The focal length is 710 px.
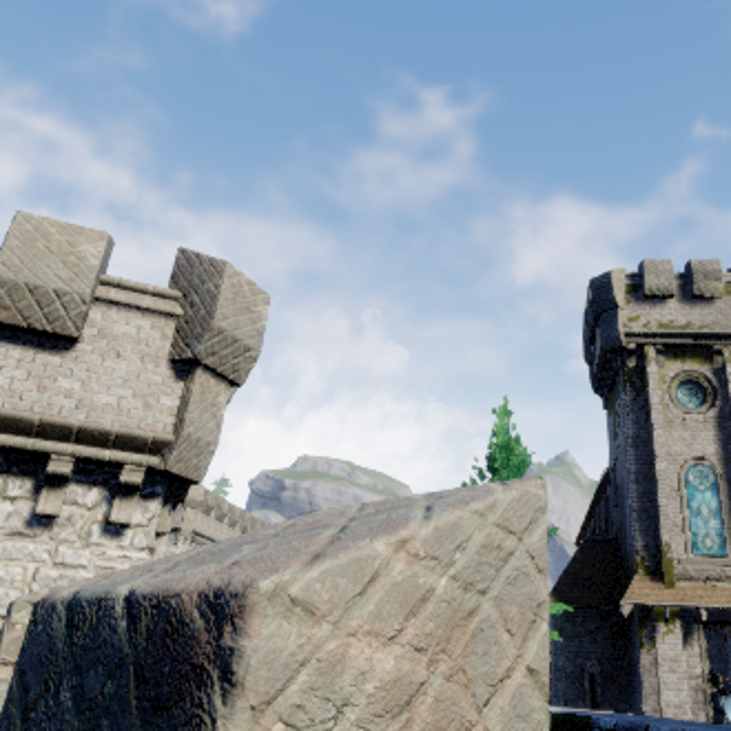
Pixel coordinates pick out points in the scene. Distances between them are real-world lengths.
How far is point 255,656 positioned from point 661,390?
102ft

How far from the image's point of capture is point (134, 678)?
206 centimetres

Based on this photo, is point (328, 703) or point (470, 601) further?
point (470, 601)

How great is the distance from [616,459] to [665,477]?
4.15 m

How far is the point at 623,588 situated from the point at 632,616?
228 centimetres

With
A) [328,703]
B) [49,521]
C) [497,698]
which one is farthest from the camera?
[49,521]

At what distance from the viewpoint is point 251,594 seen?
1.81 meters

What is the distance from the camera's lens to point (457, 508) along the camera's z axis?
2.37m

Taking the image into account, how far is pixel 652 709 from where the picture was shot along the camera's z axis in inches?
1017

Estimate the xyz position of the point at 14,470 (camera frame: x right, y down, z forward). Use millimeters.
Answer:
(-5118, 1496, 11552)

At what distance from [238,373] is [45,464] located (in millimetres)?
3171

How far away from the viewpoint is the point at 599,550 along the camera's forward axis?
105ft

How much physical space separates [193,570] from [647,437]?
1188 inches

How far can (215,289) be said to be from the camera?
489 inches

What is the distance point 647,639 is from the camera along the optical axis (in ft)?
87.6

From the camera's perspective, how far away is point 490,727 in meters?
2.22

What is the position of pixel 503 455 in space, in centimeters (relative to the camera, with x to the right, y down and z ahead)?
(577, 358, 2881)

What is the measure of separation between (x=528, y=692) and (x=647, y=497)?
2896 centimetres

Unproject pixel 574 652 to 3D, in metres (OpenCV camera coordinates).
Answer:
(8.85, 11.81, 29.79)

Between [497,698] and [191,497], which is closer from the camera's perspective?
[497,698]

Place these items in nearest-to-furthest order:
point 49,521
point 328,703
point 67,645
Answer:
point 328,703 < point 67,645 < point 49,521

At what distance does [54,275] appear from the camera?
11600 mm

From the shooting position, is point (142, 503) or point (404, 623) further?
point (142, 503)
